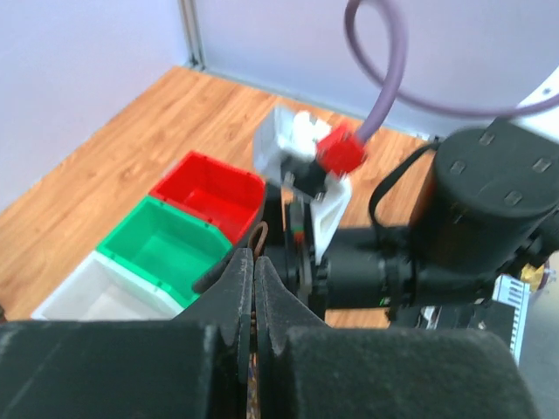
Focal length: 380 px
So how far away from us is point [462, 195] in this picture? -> 0.174 meters
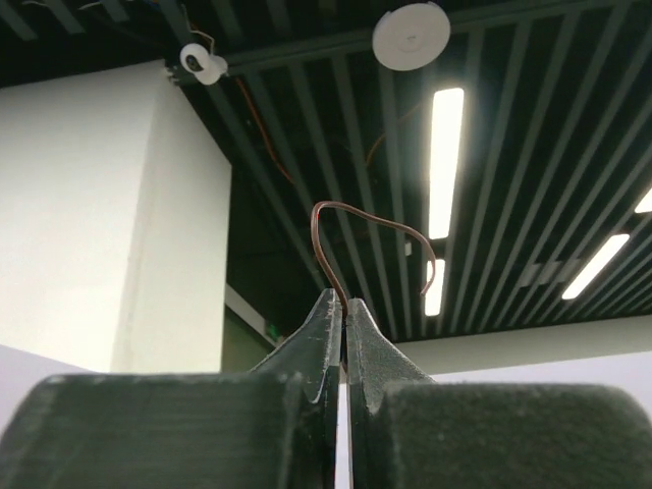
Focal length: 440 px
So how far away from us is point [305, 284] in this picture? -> 3.192 meters
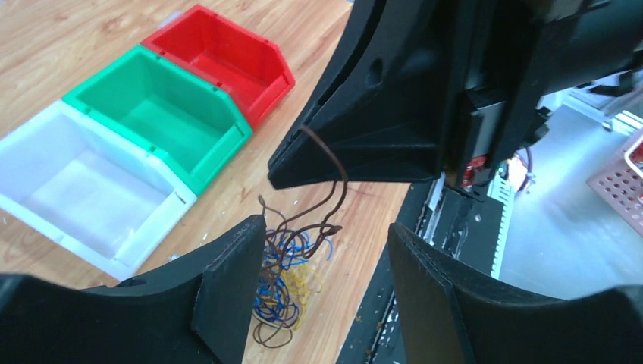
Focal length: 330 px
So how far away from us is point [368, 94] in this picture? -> 0.111 meters
